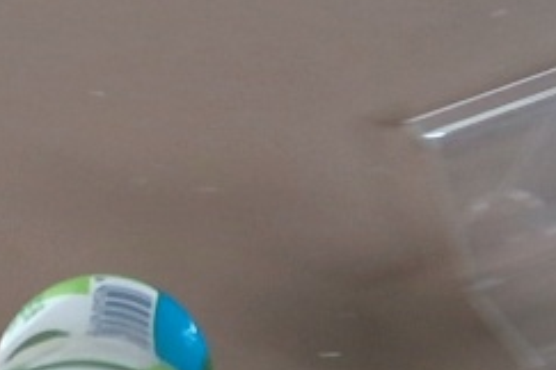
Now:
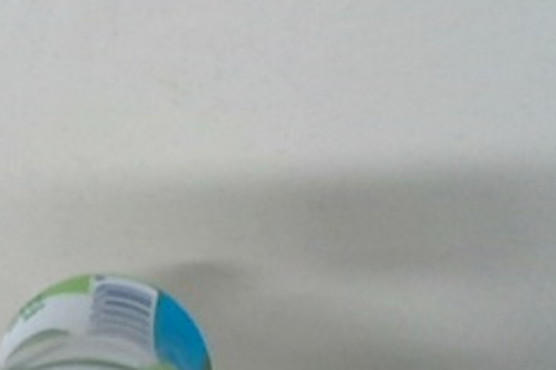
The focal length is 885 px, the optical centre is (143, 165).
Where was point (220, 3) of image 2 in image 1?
out of view
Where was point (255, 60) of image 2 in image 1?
out of view
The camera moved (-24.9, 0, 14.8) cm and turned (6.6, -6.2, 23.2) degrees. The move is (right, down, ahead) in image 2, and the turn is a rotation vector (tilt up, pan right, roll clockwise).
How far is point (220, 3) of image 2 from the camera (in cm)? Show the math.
Match in image 1: out of view, so can't triangulate
Depth by eye ≈ 25.8 cm
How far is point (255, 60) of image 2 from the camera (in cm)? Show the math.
Match in image 1: out of view, so can't triangulate
Depth by eye ≈ 26.0 cm
